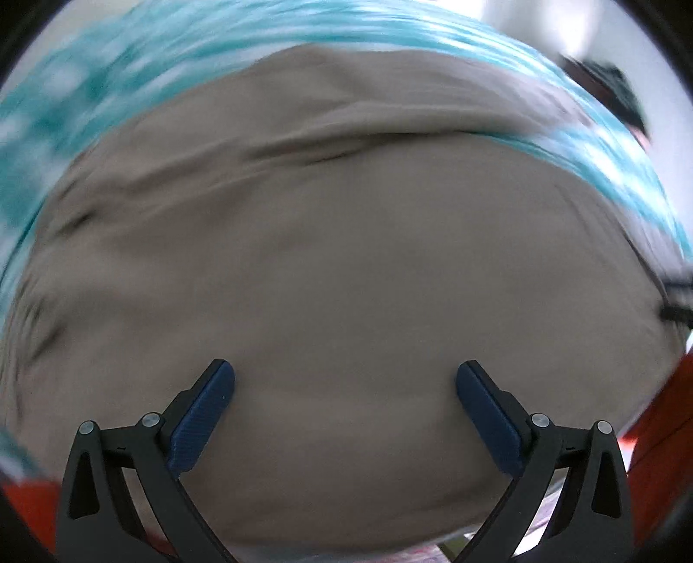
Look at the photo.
Under 60 mm from the camera, the point at (517, 332)?
Nope.

What distance is the point at (306, 116) from the camera at (mm)?
176

Tell which is farther away: the point at (417, 380) or the point at (407, 276).
point at (407, 276)

Compute the depth of the point at (422, 296) in camera coordinates. [mm]
114

Distance, the point at (422, 296) to the point at (417, 380) (mm)?
37

Is the point at (199, 266) farther from the camera than the point at (466, 114)?
Nope.

